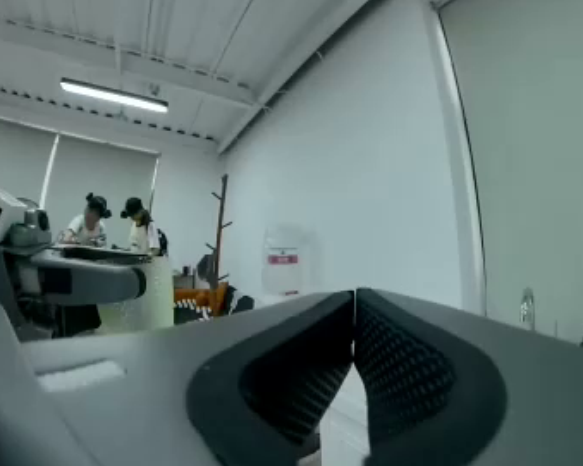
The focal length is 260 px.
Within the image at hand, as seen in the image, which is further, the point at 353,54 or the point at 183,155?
the point at 183,155

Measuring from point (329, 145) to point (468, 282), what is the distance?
49.29 inches

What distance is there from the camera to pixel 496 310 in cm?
85.6

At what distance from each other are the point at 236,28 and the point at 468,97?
6.625 ft

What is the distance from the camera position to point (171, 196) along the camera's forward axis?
430.1cm

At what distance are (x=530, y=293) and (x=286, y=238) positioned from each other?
147.1 centimetres

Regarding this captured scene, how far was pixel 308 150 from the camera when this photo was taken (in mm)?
1975

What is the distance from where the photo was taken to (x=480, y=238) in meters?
0.916

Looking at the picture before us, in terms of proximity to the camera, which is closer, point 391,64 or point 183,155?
point 391,64

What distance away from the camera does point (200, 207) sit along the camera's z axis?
14.590 feet

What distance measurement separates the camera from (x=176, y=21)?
5.931ft

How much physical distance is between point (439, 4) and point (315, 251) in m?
1.838

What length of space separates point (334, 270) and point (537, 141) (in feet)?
4.245

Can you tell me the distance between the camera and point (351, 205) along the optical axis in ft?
4.916

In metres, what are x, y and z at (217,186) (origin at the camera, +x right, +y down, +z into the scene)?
(-1.294, -0.764, 4.551)

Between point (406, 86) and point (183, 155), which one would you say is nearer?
point (406, 86)

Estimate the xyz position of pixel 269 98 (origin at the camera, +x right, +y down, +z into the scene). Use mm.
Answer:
(-300, -1446, 2651)

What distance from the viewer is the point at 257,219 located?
2848 millimetres

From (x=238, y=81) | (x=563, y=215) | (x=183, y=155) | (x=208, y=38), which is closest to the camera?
(x=563, y=215)

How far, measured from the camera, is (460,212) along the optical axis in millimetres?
914

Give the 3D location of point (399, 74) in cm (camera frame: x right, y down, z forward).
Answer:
(56.8, -85.4, 115.0)

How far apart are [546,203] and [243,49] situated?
2644mm

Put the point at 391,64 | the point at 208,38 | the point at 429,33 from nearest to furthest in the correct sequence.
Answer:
1. the point at 429,33
2. the point at 391,64
3. the point at 208,38
